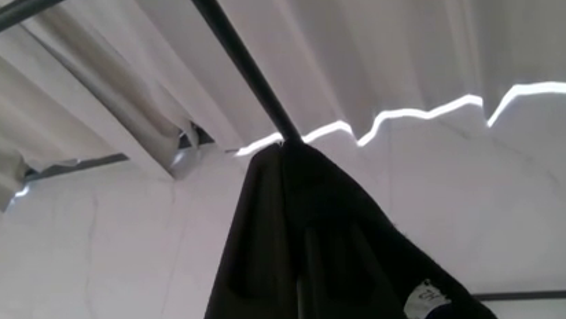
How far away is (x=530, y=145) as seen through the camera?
1344mm

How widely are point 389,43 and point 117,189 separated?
1309 millimetres

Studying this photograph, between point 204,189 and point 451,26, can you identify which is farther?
point 204,189

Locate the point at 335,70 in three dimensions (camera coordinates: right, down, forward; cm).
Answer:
(16.5, -27.9, 143.7)

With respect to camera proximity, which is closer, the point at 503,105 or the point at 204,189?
the point at 503,105

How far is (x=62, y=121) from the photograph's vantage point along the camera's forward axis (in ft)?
6.018

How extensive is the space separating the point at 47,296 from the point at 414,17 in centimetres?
172.9

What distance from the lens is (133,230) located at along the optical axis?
178.3 cm

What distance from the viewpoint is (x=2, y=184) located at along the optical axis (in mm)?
2239

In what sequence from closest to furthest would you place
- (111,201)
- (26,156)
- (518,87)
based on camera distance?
(518,87) < (111,201) < (26,156)

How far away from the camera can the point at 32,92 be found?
1.703m

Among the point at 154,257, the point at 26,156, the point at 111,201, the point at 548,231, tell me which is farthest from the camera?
the point at 26,156

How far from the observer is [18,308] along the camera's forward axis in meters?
1.800

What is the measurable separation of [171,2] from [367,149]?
0.800 meters

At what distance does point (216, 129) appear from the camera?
67.55 inches

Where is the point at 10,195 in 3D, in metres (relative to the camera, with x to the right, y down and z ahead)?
(-1.468, 0.196, 2.276)

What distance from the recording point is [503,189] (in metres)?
1.305

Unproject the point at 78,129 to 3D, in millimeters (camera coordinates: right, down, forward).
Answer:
(-885, -128, 1871)

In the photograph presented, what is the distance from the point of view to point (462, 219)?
1.302 metres

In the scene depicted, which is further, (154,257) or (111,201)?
(111,201)

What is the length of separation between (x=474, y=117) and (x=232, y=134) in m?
0.845

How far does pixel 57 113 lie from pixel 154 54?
682mm

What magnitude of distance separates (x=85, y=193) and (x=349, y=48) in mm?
1396
